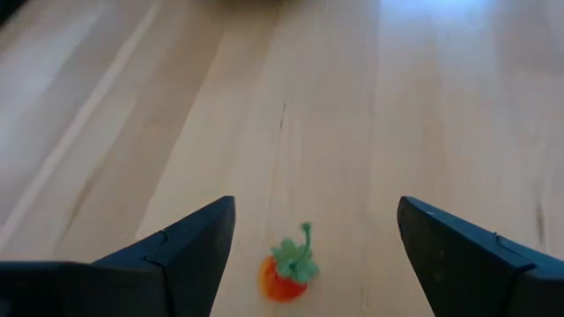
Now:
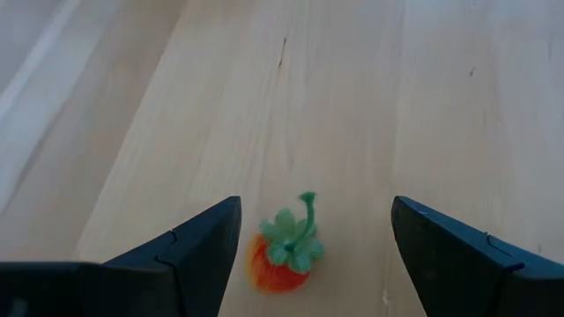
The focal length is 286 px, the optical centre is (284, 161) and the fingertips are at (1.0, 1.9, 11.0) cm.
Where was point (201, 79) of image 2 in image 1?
[220, 135]
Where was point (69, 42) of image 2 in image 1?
[110, 106]
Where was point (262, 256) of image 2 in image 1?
[272, 272]
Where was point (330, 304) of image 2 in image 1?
[324, 311]
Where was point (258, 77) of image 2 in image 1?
[264, 135]
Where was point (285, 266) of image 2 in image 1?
[290, 279]
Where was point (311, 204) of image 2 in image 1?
[309, 232]
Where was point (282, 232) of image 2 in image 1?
[287, 254]
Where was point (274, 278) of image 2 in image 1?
[281, 290]
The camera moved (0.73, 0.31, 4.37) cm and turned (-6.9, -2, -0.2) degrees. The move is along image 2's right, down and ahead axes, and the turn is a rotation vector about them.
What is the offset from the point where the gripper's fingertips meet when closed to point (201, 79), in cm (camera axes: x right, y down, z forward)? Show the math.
Same point in image 1: (220, 135)
Lens distortion: small
With the camera's turn undone = (220, 135) rotated by (6.9, 2, 0.2) degrees = (229, 100)
Disparity in x = 229 - 201 = 28 px
Pixels from centre = 229 - 284 = -55 px
Depth = (focal length * move right - pixels from centre * move ahead) / disparity = (286 * 0.73 - (-55) * 4.37) / 28 = (208.78 - (-240.35)) / 28 = 449.13 / 28 = 16.0 cm
Right of the camera = (x - centre x) * depth / focal length = (201 - 284) * 16.0 / 286 = -4.6 cm
Down from the camera = (y - centre y) * depth / focal length = (79 - 161) * 16.0 / 286 = -4.6 cm
From the fingertips = (right, down, depth) - fingertips = (-4.6, -4.6, 16.0) - (1.0, 1.9, 11.0) = (-5.6, -6.5, 5.0) cm
Would closing now pinch that exact spot? no
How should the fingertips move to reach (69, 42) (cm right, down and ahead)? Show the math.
Same point in image 1: (110, 106)
Lens distortion: small
With the camera's turn undone = (110, 106) rotated by (6.9, 2, 0.2) degrees = (119, 70)
Disparity in x = 119 - 69 = 50 px
Pixels from centre = 119 - 284 = -165 px
Depth = (focal length * move right - pixels from centre * move ahead) / disparity = (286 * 0.73 - (-165) * 4.37) / 50 = (208.78 - (-721.05)) / 50 = 929.83 / 50 = 18.6 cm
Right of the camera: about -14.2 cm
Down from the camera: about -7.8 cm
From the fingertips = (right, down, depth) - fingertips = (-14.2, -7.8, 18.6) - (1.0, 1.9, 11.0) = (-15.2, -9.7, 7.6) cm
Would closing now pinch that exact spot? no
